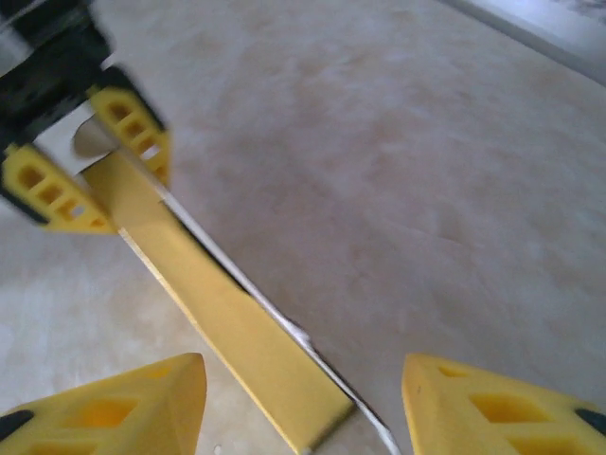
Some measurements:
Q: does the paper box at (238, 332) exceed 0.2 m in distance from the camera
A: No.
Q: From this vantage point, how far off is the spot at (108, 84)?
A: That's 0.184 m.
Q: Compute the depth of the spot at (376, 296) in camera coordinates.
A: 0.306 m.
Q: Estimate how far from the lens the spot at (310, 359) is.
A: 0.156 m.
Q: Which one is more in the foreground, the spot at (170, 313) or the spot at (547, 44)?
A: The spot at (170, 313).
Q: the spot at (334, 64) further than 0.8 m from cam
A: No.
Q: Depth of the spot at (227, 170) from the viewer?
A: Approximately 0.382 m.
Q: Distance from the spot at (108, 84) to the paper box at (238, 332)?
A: They're about 0.137 m apart.
